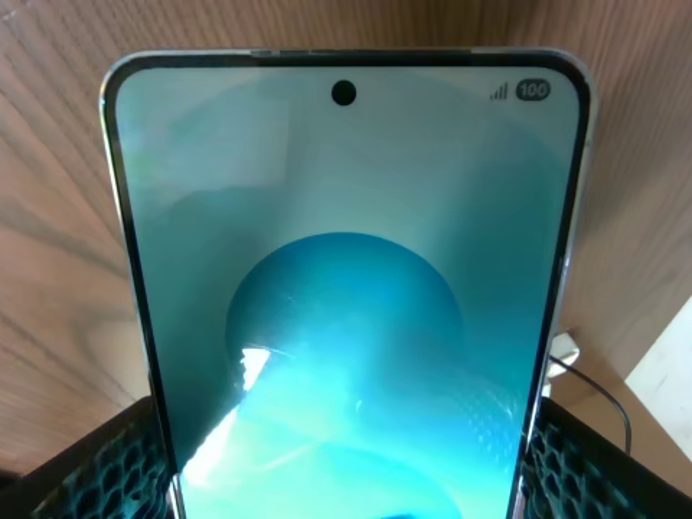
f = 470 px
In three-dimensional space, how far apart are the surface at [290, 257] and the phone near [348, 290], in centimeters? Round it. 1 centimeter
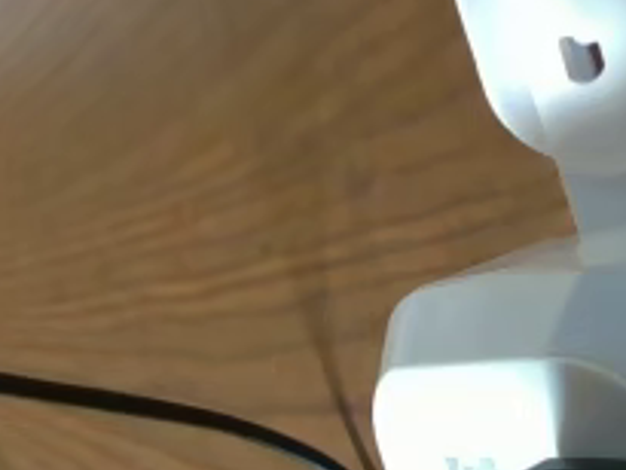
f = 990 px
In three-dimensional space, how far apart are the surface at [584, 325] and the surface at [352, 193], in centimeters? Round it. 13 centimeters
